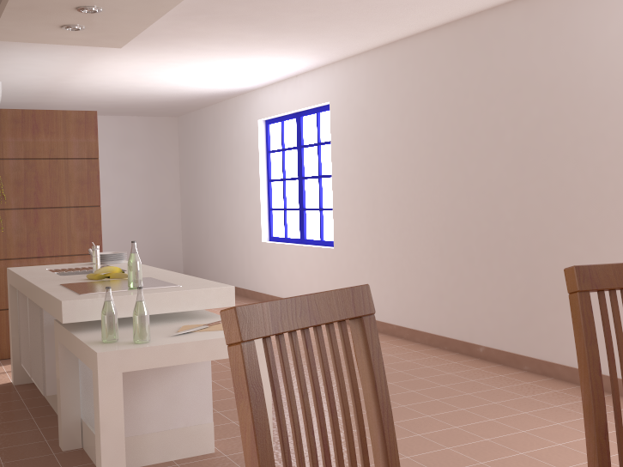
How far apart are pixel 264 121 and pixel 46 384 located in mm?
5228

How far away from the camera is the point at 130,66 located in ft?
23.3

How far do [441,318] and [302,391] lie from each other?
4.88 metres

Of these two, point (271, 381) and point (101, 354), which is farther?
point (101, 354)

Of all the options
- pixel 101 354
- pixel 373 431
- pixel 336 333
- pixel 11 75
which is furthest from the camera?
pixel 11 75

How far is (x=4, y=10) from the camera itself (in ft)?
14.4

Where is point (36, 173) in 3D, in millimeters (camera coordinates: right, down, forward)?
(-2231, -484, 6136)

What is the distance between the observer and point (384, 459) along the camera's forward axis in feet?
4.47

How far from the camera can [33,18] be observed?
15.0 feet

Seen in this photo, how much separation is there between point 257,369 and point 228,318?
91 millimetres

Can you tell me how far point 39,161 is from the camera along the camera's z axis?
20.2 feet

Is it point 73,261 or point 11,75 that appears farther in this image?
point 11,75

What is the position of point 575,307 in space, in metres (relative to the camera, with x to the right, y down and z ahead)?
(0.56, 0.16, 1.62)

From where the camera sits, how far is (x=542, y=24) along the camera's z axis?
16.1ft

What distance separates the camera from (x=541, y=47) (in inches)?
194

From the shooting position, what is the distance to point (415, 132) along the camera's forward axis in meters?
6.17

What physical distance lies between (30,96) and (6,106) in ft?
3.46

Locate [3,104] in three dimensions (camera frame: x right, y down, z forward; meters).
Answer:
(-3.86, -1.61, 9.44)

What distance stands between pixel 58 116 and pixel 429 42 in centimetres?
306

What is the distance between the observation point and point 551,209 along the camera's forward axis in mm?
4921

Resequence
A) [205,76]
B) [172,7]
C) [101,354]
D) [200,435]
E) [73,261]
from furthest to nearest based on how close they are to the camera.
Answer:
[205,76] > [73,261] > [172,7] > [200,435] > [101,354]

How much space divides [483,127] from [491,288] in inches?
45.3

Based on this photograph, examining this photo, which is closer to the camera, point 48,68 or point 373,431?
point 373,431
